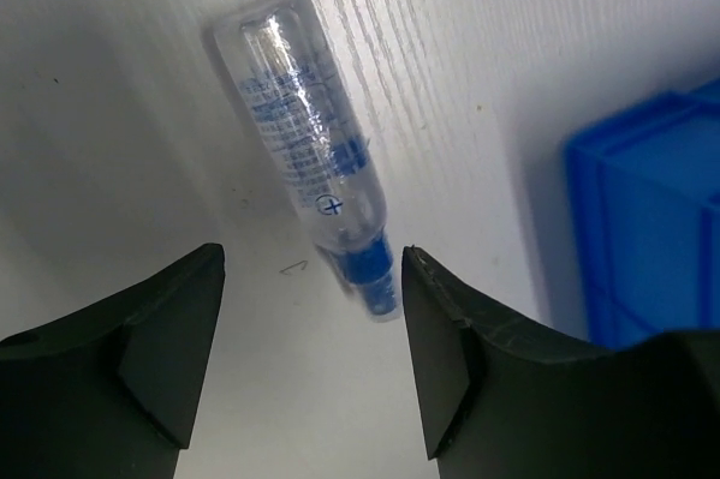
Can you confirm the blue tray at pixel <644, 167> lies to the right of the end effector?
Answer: Yep.
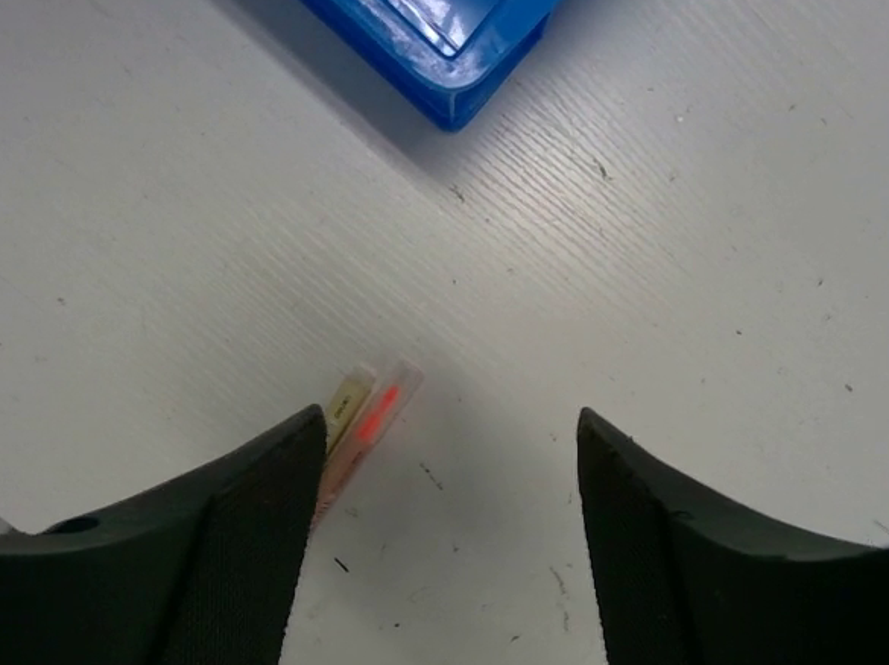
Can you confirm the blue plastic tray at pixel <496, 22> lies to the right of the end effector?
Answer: Yep.
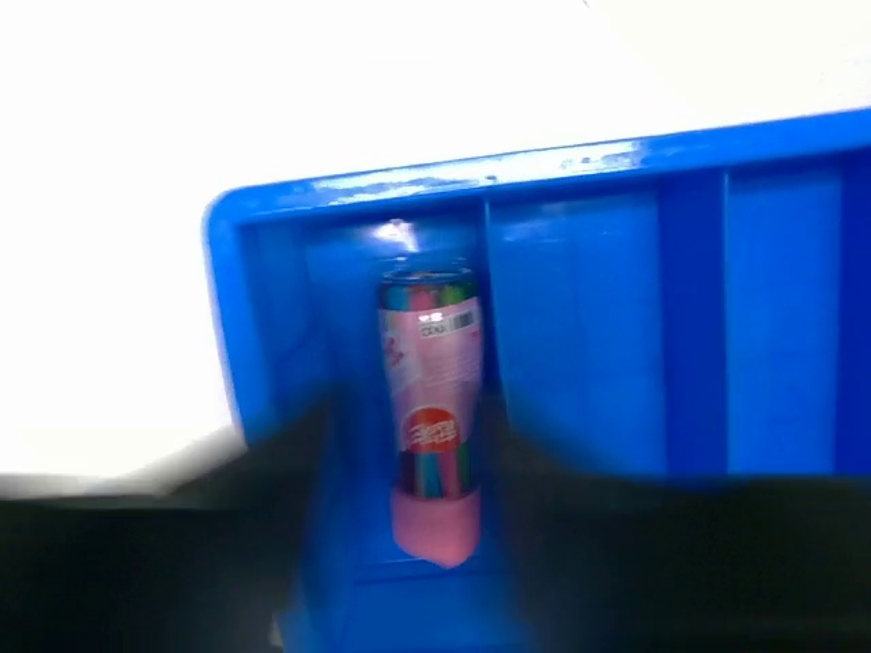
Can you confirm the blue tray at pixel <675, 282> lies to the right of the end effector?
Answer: Yep.
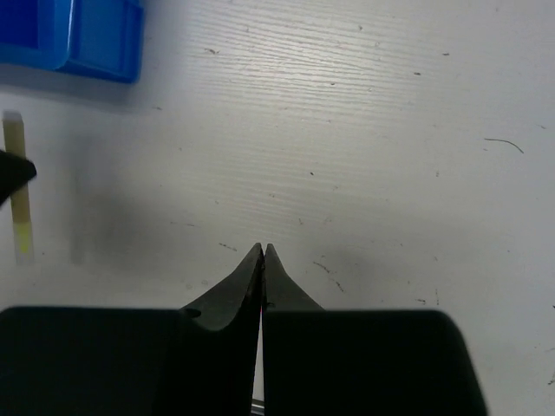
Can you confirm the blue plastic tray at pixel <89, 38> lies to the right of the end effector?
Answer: Nope.
